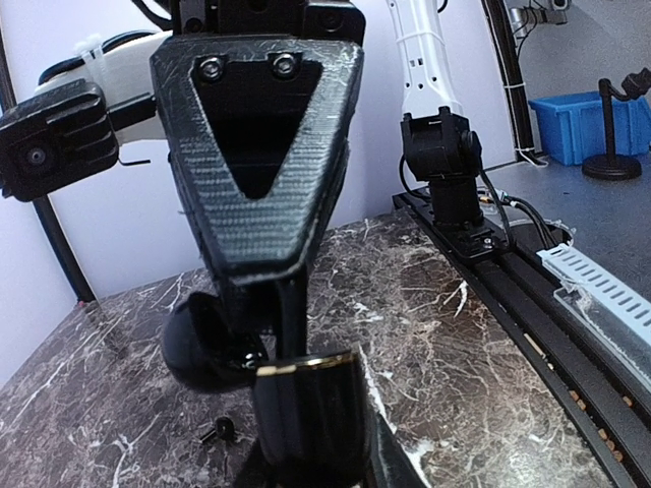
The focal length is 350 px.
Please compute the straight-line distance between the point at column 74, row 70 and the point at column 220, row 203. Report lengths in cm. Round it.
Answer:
It comes to 10 centimeters.
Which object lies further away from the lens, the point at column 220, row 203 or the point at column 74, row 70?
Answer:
The point at column 74, row 70 is further away.
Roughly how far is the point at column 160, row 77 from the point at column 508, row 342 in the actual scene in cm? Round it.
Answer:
Estimated: 27 centimeters.
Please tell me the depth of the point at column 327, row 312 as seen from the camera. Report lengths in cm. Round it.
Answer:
It's 36 centimeters away.
